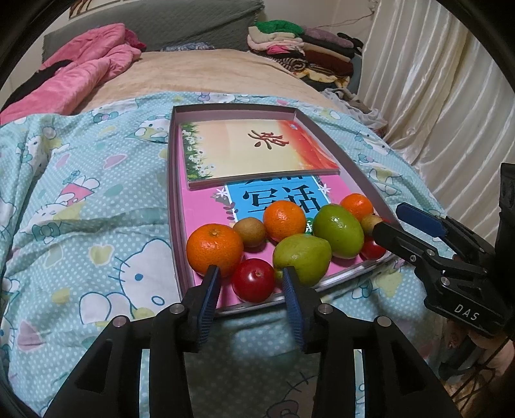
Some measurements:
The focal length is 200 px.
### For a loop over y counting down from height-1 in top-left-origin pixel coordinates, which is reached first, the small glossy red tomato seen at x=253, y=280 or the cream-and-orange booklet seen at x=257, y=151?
the small glossy red tomato

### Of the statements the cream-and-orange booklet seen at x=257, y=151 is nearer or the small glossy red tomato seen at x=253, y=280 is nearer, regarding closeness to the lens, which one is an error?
the cream-and-orange booklet is nearer

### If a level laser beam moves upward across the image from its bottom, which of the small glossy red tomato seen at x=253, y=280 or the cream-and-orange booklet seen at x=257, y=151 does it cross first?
the small glossy red tomato

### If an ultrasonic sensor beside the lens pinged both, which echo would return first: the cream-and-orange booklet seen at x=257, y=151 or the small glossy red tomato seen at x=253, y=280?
the small glossy red tomato

